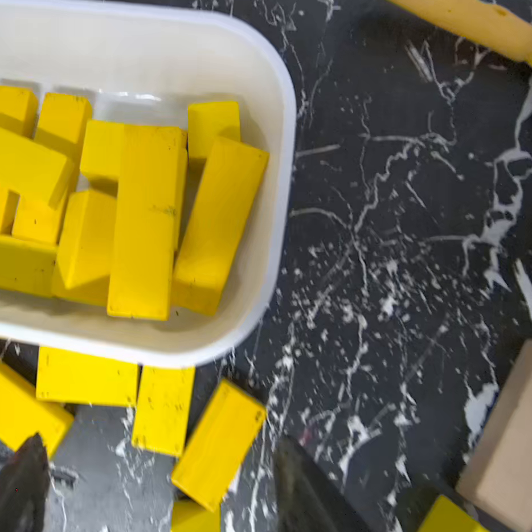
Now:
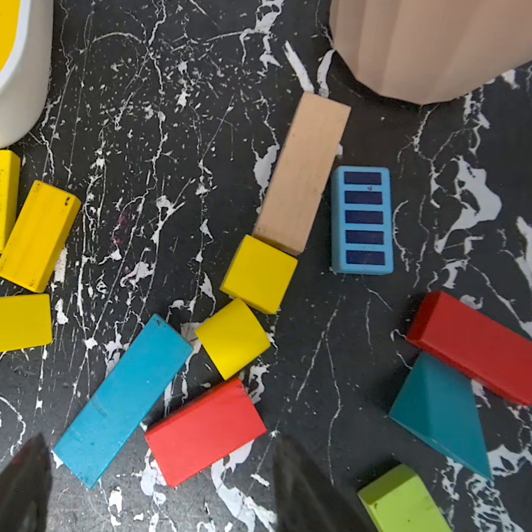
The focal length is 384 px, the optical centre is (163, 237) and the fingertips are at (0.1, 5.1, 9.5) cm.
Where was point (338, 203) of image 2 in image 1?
out of view
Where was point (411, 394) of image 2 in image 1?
out of view
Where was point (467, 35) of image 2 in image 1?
out of view
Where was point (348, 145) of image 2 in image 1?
out of view
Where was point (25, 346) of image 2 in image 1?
out of view
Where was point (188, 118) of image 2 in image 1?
[393, 330]
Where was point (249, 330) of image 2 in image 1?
out of view
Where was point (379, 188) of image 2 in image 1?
out of view
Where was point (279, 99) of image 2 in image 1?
[502, 330]
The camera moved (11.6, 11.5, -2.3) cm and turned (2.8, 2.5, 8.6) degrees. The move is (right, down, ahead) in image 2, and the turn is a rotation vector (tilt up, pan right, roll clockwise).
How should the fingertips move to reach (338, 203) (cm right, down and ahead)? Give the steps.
Same point in image 1: out of view, so can't triangulate
Estimated depth ≈ 22.3 cm
Right of the camera = (x - centre x) × depth / focal length = (338 - 163) × 22.3 / 384 = 10.2 cm
Down from the camera = (y - centre y) × depth / focal length = (203 - 237) × 22.3 / 384 = -2.0 cm
From the fingertips = (right, down, depth) - fingertips = (10.2, -2.0, 22.3) - (0.1, 5.1, 9.5) = (10.1, -7.1, 12.8) cm
Between the fingers? no
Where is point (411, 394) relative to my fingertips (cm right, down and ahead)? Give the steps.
Same point in image 1: out of view, so can't triangulate
Estimated depth ≈ 20.6 cm
Right of the camera ≈ 13.4 cm
Down from the camera ≈ 7.9 cm
From the fingertips = (right, down, depth) - fingertips = (13.4, 7.9, 20.6) - (0.1, 5.1, 9.5) = (13.3, 2.8, 11.1) cm
Between the fingers? no
